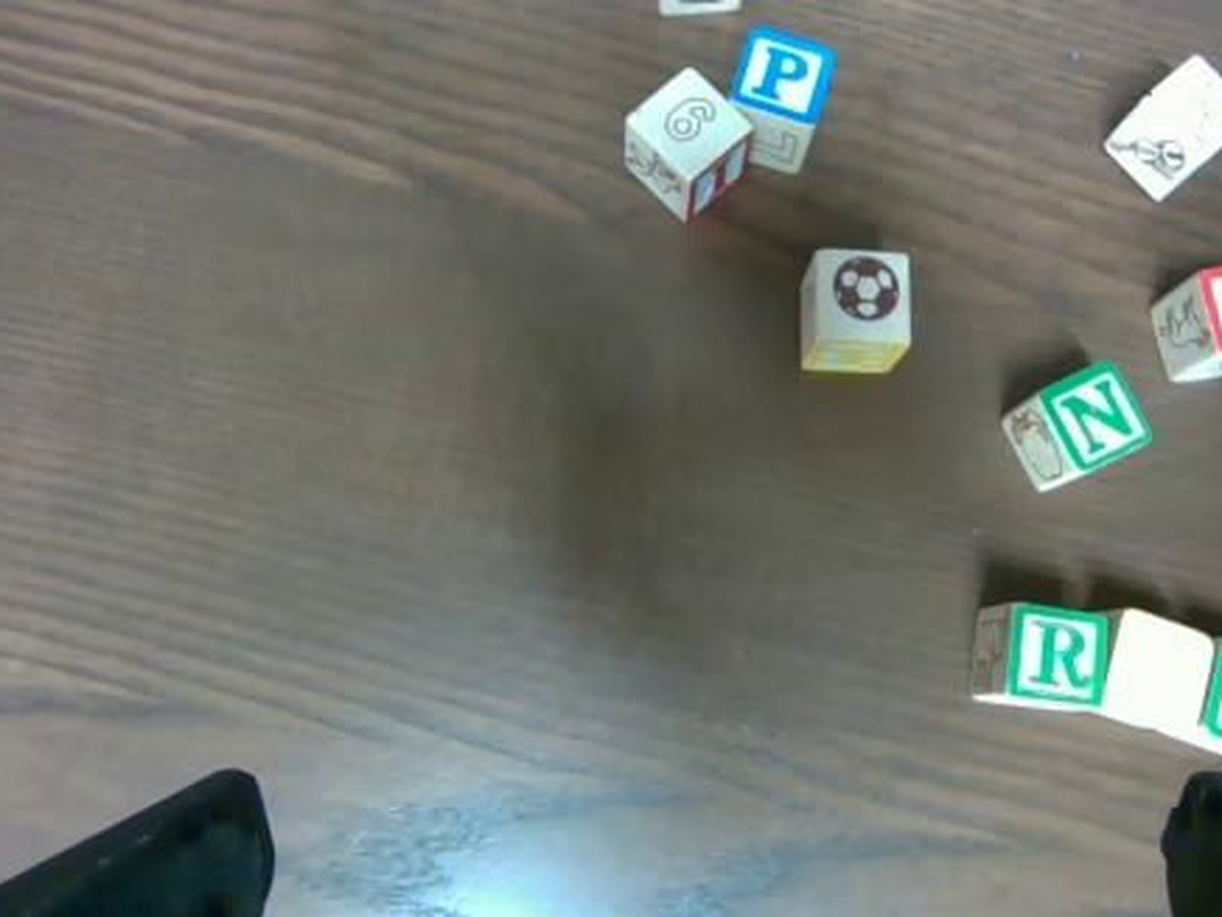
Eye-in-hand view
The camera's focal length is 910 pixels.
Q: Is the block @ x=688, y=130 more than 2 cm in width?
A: Yes
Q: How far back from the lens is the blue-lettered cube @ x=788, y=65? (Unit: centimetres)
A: 30
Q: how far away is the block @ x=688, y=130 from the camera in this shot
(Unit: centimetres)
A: 29
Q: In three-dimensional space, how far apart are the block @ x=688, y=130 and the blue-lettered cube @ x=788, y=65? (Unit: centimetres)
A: 4
